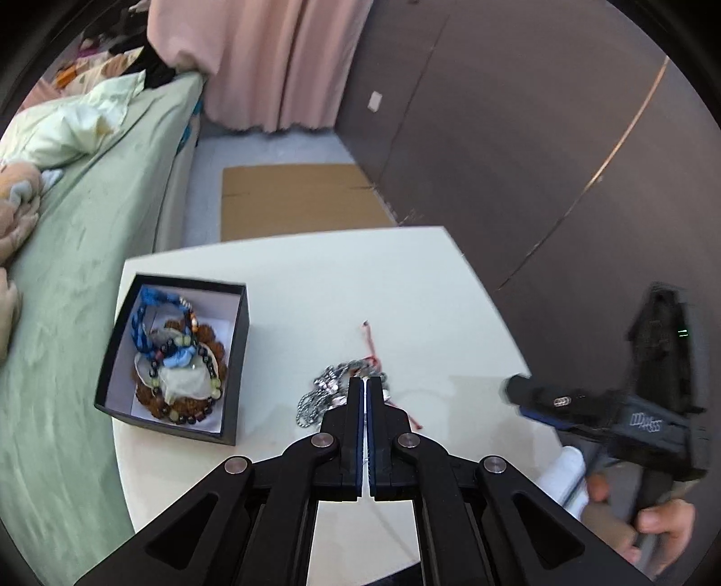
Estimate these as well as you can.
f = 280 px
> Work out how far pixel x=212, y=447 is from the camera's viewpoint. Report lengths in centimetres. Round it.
Roughly 18 centimetres.
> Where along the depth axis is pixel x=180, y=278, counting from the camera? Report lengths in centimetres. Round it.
I'd estimate 18 centimetres.
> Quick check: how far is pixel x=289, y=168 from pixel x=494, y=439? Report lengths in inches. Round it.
51 inches
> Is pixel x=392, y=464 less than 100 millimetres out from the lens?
yep
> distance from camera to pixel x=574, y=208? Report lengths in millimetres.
It's roughly 444 millimetres from the lens.
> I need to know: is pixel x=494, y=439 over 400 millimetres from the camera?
nope
